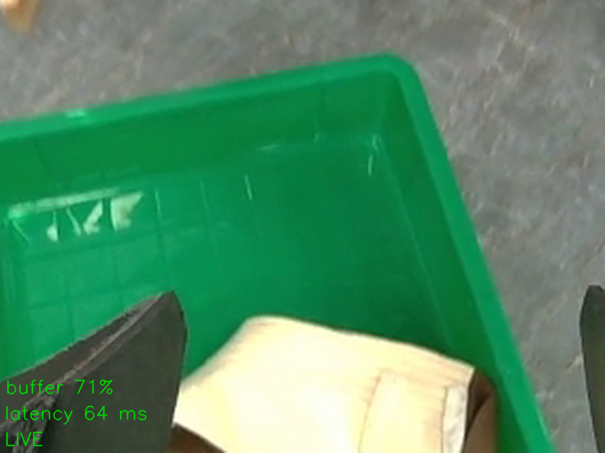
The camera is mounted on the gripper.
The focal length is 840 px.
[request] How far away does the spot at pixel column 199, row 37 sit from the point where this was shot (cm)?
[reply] approximately 53 cm
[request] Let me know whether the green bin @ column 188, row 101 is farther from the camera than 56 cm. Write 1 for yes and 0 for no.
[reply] 0
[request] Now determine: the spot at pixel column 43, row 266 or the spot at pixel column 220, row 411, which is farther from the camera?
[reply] the spot at pixel column 43, row 266
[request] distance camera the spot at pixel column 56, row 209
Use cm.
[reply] approximately 47 cm
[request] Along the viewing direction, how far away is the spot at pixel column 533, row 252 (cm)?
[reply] approximately 46 cm
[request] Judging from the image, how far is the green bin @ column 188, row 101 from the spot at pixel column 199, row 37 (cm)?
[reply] approximately 11 cm
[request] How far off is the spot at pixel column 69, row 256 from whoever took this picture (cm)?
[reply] approximately 46 cm
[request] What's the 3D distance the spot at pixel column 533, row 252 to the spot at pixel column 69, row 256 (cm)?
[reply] approximately 25 cm
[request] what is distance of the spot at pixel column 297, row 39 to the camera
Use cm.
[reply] approximately 53 cm
